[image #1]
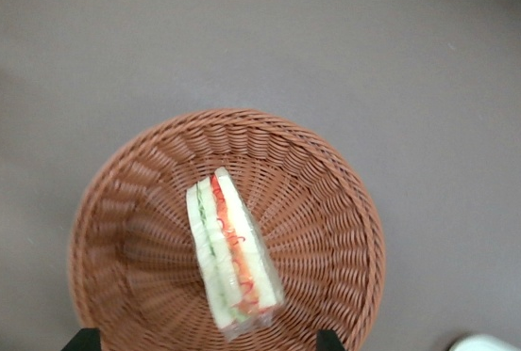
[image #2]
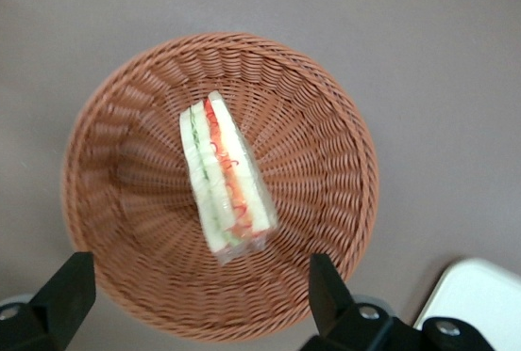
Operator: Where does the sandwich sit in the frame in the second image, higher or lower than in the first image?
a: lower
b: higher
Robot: b
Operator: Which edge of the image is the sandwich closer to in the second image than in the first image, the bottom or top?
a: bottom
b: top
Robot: b
